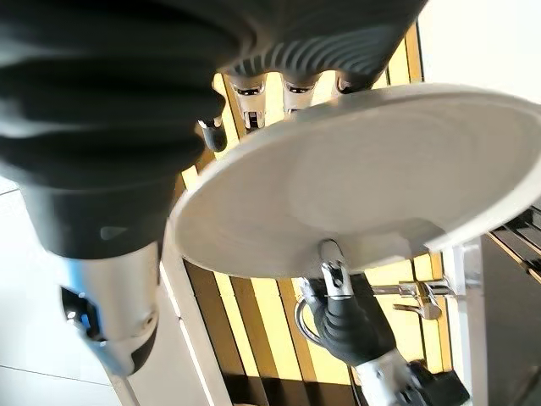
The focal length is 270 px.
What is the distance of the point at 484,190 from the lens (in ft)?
0.740

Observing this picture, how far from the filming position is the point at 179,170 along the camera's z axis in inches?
2.68

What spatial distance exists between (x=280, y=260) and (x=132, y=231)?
21.5 centimetres

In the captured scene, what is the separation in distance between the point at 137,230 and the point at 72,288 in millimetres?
27

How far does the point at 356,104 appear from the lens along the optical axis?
0.129 metres

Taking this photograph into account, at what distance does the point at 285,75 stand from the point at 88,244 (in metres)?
0.080

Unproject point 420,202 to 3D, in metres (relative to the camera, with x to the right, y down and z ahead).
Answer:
(0.121, 0.000, 0.225)

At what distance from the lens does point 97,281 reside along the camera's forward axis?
0.236 feet

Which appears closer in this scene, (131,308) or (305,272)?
(131,308)

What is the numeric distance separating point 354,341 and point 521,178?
0.646 ft

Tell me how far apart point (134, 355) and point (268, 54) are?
0.110m

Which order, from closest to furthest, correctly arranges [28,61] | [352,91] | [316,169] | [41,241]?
1. [28,61]
2. [41,241]
3. [352,91]
4. [316,169]

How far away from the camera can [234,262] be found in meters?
0.246

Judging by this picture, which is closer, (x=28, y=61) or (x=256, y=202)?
(x=28, y=61)

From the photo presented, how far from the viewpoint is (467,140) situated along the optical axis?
185 mm

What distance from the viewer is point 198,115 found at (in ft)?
0.210

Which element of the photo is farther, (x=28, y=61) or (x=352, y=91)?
(x=352, y=91)

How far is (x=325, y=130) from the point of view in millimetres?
162

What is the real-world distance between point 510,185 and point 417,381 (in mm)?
199

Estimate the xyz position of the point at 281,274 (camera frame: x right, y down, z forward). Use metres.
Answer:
(0.012, 0.077, 0.285)

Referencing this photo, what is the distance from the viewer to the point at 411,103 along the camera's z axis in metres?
0.134

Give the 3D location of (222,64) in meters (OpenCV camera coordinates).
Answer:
(-0.011, -0.031, 0.061)

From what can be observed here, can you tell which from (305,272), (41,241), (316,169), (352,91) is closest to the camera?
(41,241)
